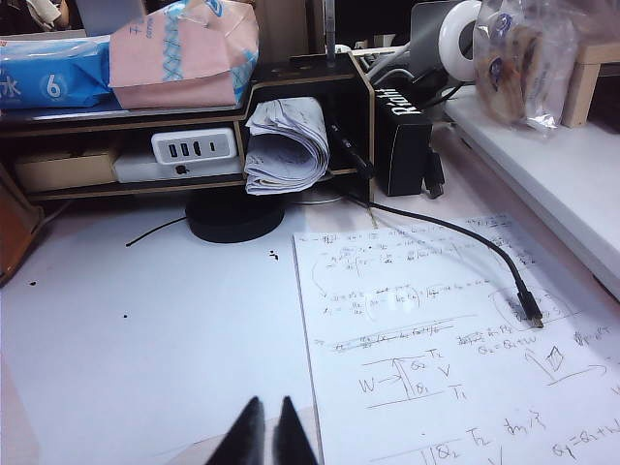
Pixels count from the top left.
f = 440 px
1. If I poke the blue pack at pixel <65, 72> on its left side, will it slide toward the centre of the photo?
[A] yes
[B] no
A
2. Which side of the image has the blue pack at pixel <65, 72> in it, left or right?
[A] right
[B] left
B
